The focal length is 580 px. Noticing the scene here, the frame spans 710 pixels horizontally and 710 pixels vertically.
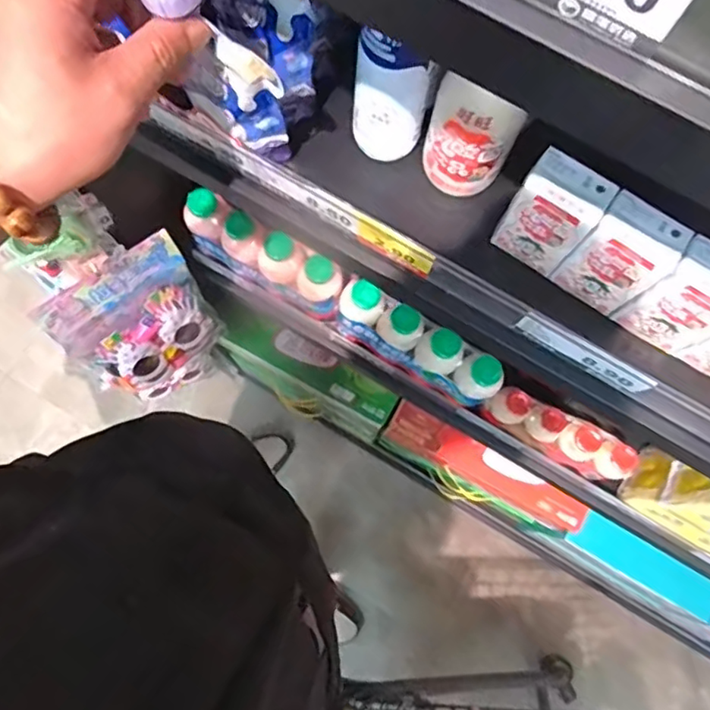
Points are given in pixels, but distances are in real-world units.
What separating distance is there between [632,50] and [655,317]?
241 mm

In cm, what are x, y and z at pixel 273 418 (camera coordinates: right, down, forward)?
(-19.3, 15.0, 137.8)

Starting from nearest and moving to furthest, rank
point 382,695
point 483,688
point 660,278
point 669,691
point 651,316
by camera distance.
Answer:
point 660,278, point 651,316, point 382,695, point 483,688, point 669,691

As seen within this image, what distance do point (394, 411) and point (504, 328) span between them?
56.4 centimetres

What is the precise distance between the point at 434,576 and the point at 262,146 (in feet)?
3.903

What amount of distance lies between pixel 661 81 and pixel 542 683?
1.234 m

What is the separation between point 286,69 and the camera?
15.32 inches

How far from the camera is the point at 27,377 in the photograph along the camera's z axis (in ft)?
4.632

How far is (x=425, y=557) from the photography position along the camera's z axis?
4.580ft

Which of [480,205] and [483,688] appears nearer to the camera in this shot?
[480,205]

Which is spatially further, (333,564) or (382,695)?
(333,564)

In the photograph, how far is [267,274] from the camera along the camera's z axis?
69.6 cm

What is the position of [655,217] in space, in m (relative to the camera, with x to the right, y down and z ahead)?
(0.176, -0.080, 0.340)

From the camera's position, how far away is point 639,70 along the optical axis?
0.179 m

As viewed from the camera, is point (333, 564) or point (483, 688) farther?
point (333, 564)

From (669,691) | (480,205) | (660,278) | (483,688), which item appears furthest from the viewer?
(669,691)

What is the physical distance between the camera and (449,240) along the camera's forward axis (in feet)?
1.446

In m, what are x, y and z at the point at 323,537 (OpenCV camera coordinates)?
(-0.074, 0.427, 1.365)

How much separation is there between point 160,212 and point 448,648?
1.136 meters

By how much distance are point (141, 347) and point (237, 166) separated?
0.412 meters

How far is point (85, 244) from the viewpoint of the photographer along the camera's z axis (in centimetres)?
57.0

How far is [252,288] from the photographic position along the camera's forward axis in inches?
30.04

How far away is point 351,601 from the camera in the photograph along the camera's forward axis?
1.293 meters
